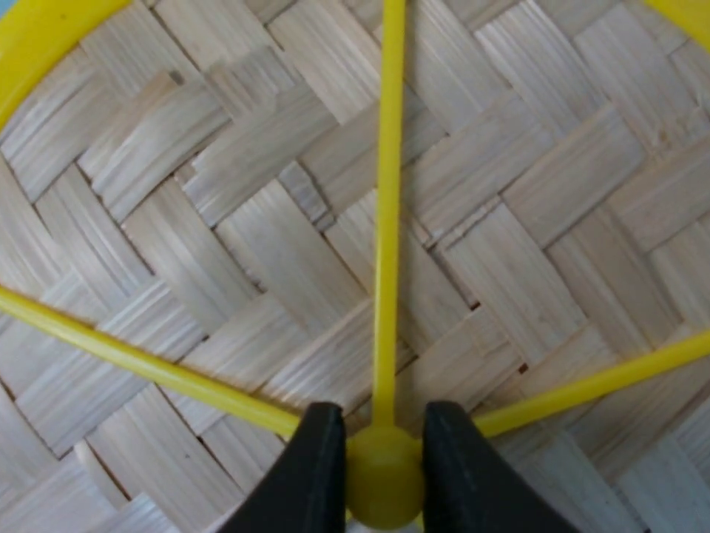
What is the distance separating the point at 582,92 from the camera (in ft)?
0.420

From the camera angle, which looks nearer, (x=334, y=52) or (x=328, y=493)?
(x=328, y=493)

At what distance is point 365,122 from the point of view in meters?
0.131

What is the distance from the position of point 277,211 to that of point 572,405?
0.065 m

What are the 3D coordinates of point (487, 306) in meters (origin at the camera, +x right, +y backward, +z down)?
(0.025, -0.125, 0.008)

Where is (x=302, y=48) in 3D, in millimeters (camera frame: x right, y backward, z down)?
(-10, -134, -43)

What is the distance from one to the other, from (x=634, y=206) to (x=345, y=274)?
2.23 inches

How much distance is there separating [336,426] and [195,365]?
0.125 feet

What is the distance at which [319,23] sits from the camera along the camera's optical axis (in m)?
0.133

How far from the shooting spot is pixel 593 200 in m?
0.129

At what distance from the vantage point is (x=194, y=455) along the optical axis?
0.418 feet

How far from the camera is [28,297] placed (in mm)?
136

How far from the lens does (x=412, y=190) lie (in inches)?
5.15

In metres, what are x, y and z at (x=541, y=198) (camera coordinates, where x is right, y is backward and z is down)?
(0.036, -0.129, -0.013)

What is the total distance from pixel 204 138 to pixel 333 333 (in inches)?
1.81

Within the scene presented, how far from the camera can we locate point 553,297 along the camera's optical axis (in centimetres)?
12.6

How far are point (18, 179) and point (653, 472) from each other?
0.133m

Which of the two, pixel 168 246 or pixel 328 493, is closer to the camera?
pixel 328 493

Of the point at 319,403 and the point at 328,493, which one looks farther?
the point at 319,403

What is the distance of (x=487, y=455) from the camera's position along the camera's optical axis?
0.093 m

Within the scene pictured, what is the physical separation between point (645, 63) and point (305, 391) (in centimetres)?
8.8
